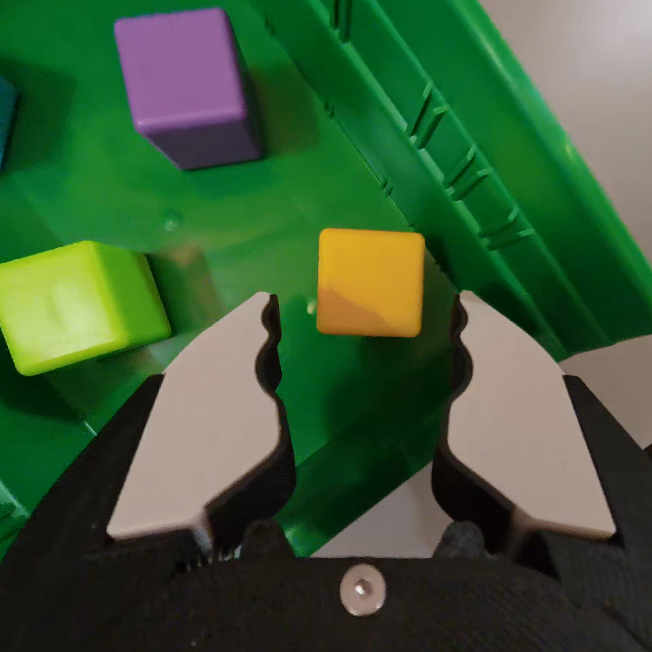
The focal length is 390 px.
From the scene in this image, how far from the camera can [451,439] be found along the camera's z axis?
7.3cm

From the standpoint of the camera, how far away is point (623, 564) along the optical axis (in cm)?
5.1

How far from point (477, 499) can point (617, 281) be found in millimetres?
74

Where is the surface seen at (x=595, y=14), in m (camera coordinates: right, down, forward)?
(0.140, -0.161, 0.184)

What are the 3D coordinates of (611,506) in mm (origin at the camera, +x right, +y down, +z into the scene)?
(47, 30, 58)

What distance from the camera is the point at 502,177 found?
11.1 cm

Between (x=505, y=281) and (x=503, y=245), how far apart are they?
0.018 meters

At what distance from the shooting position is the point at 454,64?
101 mm

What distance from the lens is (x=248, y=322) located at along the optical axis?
0.113 m

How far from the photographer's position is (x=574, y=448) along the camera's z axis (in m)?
0.068

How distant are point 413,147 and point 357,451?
4.88 inches

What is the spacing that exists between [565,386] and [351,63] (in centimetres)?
13.3

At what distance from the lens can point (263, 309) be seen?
11.8cm

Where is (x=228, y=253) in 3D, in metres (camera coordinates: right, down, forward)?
(-0.045, -0.035, 0.194)

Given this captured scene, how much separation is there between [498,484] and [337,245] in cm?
10.6

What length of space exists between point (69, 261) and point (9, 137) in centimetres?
9.2

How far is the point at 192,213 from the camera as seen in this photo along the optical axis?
0.193 meters

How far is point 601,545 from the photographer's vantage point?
54 mm
